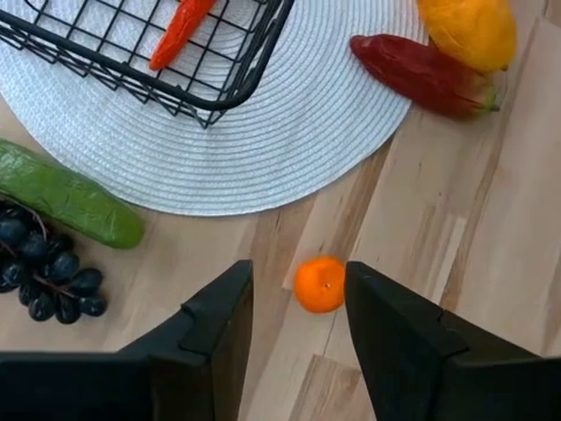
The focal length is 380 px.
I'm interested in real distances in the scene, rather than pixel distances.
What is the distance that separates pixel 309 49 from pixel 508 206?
0.22 meters

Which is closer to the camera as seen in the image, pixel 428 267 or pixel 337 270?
pixel 337 270

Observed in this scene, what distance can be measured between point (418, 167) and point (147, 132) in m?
0.23

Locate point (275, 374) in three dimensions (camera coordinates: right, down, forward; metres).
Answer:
(-0.004, 0.129, 0.295)

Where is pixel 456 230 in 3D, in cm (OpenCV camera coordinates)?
(15.0, 1.7, 32.5)

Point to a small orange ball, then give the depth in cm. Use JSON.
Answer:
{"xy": [320, 284], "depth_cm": 27.7}

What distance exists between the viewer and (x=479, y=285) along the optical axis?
32.4 centimetres

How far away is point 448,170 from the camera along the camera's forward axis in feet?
1.08

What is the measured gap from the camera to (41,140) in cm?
28.4

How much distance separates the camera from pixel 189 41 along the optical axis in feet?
0.98

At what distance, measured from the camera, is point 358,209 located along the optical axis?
31.4 cm

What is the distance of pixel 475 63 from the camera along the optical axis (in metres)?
0.31

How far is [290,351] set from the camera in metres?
0.30

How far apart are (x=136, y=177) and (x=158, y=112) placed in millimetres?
54

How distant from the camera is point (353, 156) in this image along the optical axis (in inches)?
12.43

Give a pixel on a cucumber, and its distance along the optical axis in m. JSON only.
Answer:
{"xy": [28, 186], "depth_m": 0.249}

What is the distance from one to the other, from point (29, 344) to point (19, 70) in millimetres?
208

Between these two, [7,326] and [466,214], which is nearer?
[7,326]
